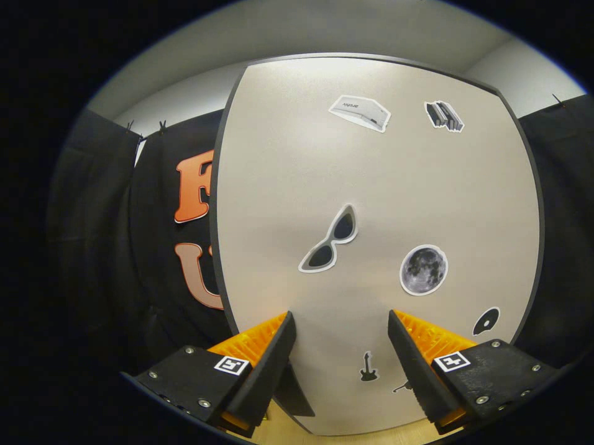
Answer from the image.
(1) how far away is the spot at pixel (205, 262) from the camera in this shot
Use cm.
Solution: ~65.4 centimeters
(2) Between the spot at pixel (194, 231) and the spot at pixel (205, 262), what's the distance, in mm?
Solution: ~127 millimeters
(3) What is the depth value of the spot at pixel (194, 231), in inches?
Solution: ~26.2 inches
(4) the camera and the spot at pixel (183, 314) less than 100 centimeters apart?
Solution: yes
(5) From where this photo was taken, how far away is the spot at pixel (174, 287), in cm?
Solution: ~68.7 centimeters
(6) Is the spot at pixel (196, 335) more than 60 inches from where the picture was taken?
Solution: no
